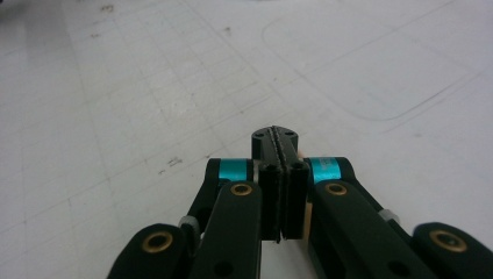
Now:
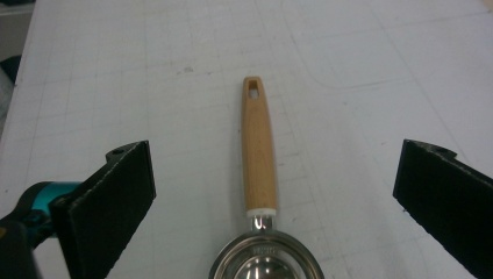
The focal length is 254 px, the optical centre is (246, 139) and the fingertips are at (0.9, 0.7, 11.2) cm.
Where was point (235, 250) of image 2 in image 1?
out of view
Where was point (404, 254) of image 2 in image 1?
out of view
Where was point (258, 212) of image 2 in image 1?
out of view
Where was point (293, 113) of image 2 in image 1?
[360, 174]
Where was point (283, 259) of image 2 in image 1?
out of view
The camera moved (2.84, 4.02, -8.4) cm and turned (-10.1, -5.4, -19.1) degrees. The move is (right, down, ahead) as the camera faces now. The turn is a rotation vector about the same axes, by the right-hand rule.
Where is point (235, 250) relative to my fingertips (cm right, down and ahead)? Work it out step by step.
Match in image 1: out of view, so can't triangulate
Depth ≈ 16.5 cm
Right of the camera = (x − centre x) × depth ÷ focal length = (235 − 246) × 16.5 ÷ 254 = -0.7 cm
Down from the camera = (y − centre y) × depth ÷ focal length = (250 − 139) × 16.5 ÷ 254 = 7.2 cm
From the fingertips = (right, down, depth) − fingertips = (-0.7, 7.2, 16.5) − (0.9, 0.7, 11.2) = (-1.6, 6.5, 5.3) cm
If I closed now, would that point be between the fingertips? no
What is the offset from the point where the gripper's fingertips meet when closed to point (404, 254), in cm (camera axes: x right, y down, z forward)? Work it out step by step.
Match in image 1: out of view, so can't triangulate
Depth ≈ 17.0 cm
Right of the camera ≈ 10.7 cm
Down from the camera ≈ 7.8 cm
From the fingertips = (right, down, depth) − fingertips = (10.7, 7.8, 17.0) − (0.9, 0.7, 11.2) = (9.8, 7.1, 5.8) cm
If I closed now, would that point be between the fingertips? no
